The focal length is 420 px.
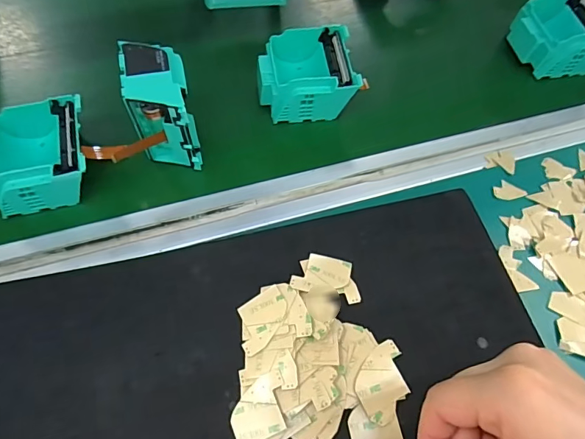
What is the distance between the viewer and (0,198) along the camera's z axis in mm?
298

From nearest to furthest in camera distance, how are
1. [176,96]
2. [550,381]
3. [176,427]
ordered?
1. [550,381]
2. [176,427]
3. [176,96]

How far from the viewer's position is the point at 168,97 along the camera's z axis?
0.280 meters

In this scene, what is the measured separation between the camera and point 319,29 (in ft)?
1.206

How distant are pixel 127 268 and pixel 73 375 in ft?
0.233

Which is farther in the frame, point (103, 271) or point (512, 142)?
point (512, 142)

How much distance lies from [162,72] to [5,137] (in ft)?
0.441

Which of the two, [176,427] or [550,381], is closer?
[550,381]

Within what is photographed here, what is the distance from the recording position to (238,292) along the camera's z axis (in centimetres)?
27.9

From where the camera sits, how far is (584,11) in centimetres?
40.4

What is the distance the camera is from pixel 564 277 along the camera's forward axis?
0.305 metres

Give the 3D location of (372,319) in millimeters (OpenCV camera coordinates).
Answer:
(52, 65, 277)

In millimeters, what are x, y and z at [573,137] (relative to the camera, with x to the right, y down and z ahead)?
(241, -70, 364)

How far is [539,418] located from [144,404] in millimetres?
204

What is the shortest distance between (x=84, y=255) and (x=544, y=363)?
0.907 ft

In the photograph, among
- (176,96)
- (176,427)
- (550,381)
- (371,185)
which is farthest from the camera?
(371,185)

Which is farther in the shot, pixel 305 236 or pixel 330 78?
pixel 330 78

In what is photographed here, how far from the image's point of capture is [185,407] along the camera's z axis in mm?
248

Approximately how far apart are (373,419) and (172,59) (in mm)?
270

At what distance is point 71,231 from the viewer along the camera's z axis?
0.316m

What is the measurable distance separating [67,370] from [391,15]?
0.431 meters

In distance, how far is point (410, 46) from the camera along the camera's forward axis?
43.4cm

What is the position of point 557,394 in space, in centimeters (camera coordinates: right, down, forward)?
(10.2, 6.8, 16.4)
